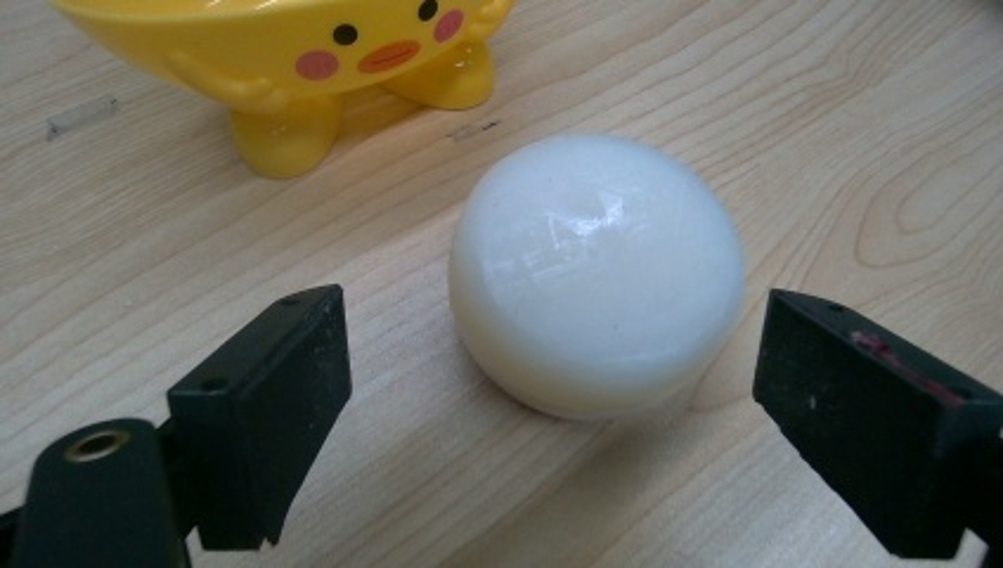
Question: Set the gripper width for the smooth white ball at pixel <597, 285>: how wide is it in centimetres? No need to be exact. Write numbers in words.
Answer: Six centimetres

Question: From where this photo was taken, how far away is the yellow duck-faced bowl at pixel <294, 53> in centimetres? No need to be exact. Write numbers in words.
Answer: Twelve centimetres

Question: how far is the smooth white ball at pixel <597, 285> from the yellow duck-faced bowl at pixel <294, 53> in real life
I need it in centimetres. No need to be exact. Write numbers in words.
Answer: Nine centimetres

